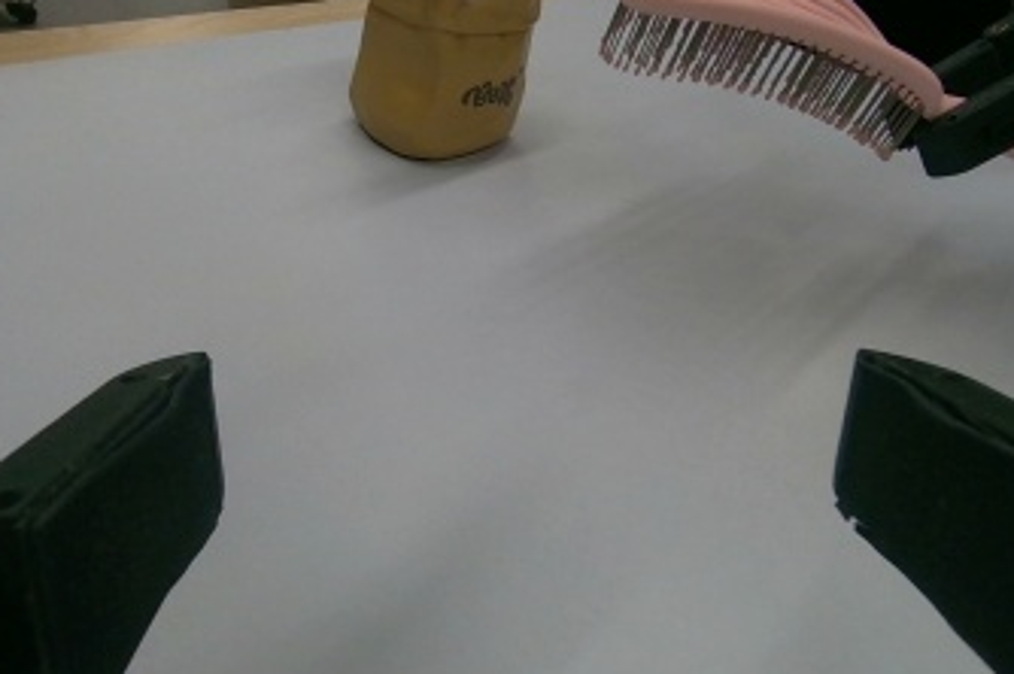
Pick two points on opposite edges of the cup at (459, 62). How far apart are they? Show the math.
True span ≈ 7.4 cm
Edges: (361, 43), (522, 75)
Span in pixels = √((522 - 361)² + (75 - 43)²) = 164 px
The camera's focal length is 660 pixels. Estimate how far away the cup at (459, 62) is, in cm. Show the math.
Depth = focal length × true span / span in pixels = 660 × 7.4 / 164 = 29.8 cm
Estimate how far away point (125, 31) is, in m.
0.395
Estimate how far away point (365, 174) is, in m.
0.296
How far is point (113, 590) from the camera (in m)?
0.067
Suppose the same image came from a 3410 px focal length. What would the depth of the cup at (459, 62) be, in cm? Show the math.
Depth = focal length × true span / span in pixels = 3410 × 7.4 / 164 = 153.9 cm
